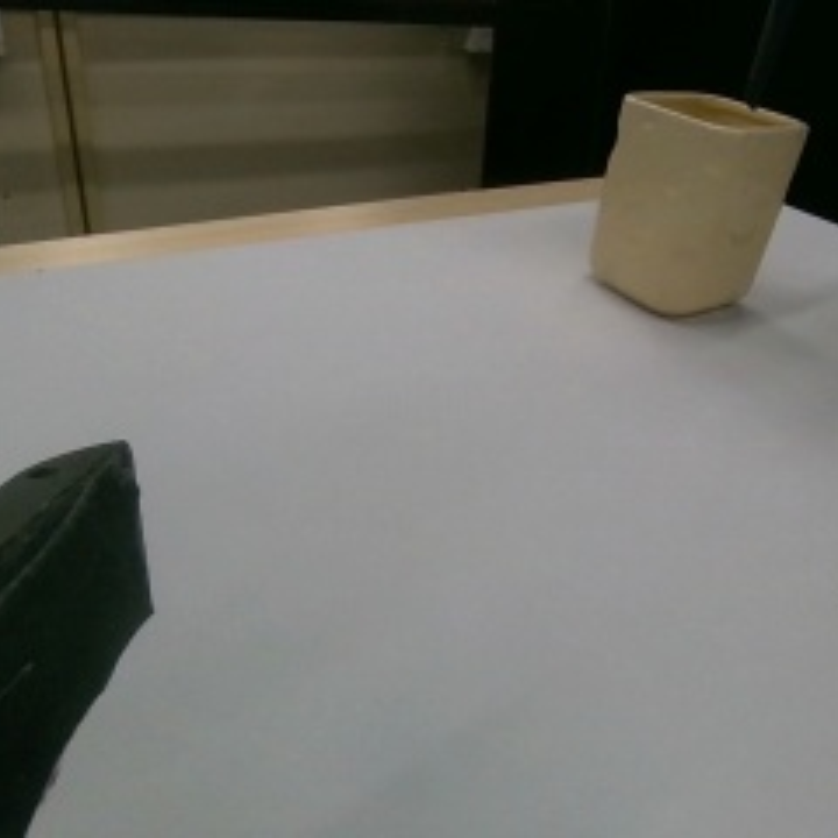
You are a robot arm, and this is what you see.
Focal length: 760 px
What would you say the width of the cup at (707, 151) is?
3.8 inches.
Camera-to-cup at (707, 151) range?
15.2 inches.
